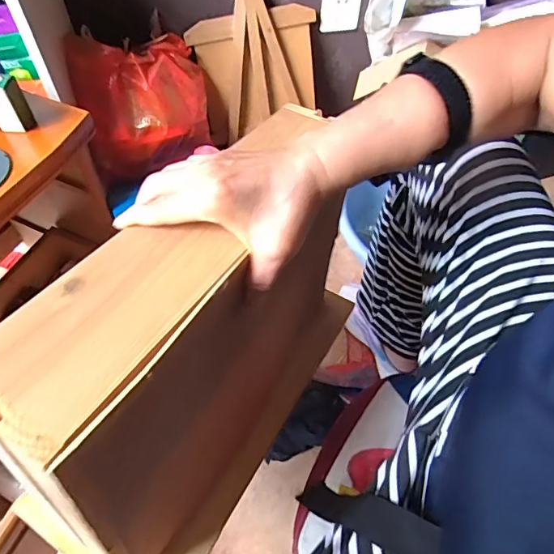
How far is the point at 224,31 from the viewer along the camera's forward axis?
91.9cm

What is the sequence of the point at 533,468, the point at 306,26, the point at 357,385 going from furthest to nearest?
the point at 306,26, the point at 357,385, the point at 533,468

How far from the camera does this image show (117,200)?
972 millimetres

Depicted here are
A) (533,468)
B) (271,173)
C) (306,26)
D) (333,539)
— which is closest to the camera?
(533,468)

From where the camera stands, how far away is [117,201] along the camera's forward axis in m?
0.97

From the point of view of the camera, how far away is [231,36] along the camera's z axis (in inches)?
36.51

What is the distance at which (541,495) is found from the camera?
0.730ft

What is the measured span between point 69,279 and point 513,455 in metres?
0.27

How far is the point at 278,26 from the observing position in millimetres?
944

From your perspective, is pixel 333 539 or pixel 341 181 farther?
pixel 333 539

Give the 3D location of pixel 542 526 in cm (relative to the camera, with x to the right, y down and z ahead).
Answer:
(12.0, 11.2, 21.8)

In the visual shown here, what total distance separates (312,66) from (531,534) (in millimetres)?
1033

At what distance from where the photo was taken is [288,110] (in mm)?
457

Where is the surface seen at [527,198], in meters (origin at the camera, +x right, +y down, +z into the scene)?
(0.254, -0.081, 0.465)

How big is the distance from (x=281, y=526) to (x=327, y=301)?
370 millimetres

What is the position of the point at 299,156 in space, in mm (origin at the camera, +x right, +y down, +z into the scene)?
(15, -85, 312)

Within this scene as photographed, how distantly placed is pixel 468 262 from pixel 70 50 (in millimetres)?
787

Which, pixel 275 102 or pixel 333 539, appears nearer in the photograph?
pixel 333 539

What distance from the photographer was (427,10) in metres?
1.01

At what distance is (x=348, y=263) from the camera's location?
0.98 metres

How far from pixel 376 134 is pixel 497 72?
0.300 feet

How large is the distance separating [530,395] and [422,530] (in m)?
0.14

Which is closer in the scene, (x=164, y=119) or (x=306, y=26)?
(x=164, y=119)
